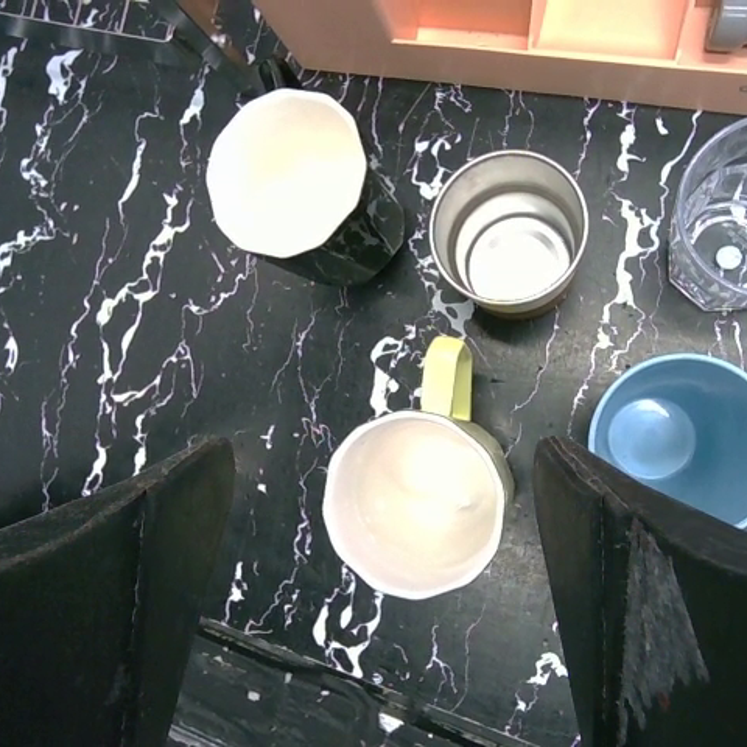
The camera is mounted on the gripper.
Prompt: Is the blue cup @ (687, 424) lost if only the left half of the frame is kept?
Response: yes

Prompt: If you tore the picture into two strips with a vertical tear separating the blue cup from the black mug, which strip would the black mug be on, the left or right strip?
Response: left

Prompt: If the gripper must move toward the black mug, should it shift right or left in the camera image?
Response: left

